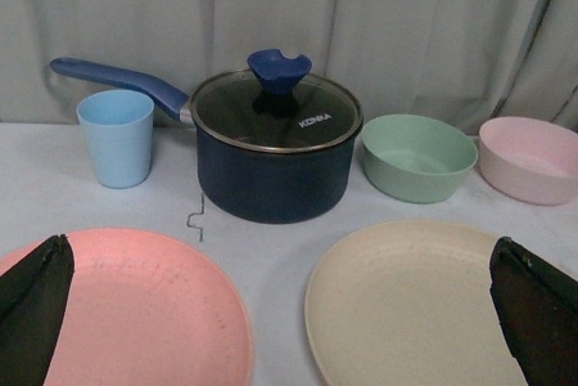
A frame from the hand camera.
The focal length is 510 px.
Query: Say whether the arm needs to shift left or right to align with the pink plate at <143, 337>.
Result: Left.
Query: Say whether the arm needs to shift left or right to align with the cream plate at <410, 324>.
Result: Right.
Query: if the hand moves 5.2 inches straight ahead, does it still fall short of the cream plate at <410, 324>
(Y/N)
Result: Y.
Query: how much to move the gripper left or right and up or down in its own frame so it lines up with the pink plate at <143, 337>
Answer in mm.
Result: 70 millimeters to the left and 257 millimeters down.
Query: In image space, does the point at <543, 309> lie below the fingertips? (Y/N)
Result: Y.
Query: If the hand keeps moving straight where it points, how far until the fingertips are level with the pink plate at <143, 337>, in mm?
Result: 179 millimeters.
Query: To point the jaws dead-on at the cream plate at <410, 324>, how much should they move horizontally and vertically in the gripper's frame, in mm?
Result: 133 millimeters to the right and 254 millimeters down.
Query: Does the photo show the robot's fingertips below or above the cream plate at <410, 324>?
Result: Above.
